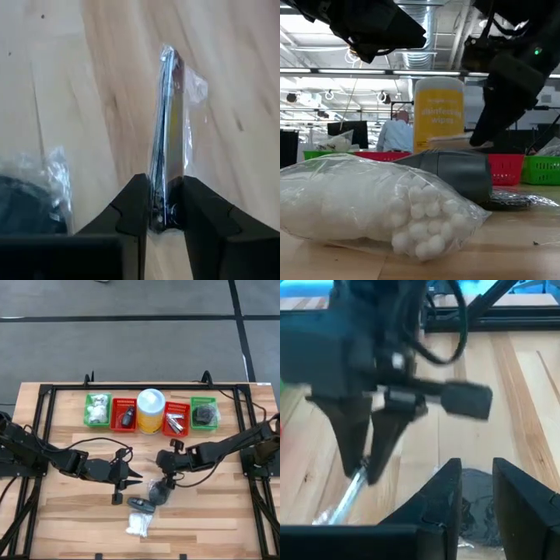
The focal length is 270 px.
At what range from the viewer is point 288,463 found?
0.34m

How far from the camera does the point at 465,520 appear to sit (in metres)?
0.26

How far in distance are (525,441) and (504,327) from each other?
0.28 meters

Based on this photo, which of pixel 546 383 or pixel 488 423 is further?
pixel 546 383

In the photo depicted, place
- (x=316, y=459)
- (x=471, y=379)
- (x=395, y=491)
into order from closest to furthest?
(x=395, y=491)
(x=316, y=459)
(x=471, y=379)

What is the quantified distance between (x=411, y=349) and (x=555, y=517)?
158mm

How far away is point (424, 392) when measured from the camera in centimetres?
19.0

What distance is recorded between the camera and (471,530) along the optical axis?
24.7 centimetres

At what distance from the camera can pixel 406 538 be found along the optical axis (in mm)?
34

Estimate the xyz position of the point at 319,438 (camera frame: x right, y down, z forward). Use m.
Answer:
(-0.122, 0.024, 0.358)

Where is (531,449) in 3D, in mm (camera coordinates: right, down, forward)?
(133, 35, 311)

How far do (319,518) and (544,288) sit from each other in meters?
2.89

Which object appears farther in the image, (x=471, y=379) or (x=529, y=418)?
(x=471, y=379)

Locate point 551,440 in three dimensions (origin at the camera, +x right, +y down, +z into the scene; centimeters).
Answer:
(16.0, 2.5, 31.6)

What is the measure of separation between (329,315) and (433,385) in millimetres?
74

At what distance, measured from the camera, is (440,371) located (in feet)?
1.44

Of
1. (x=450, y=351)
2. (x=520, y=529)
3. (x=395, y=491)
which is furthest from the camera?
(x=450, y=351)

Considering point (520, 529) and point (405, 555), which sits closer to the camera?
point (405, 555)

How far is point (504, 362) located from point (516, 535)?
40.5cm

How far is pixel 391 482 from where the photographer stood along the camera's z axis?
0.30 metres

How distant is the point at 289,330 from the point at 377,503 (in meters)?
0.20

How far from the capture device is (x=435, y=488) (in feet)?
0.25

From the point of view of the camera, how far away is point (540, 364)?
42.8cm
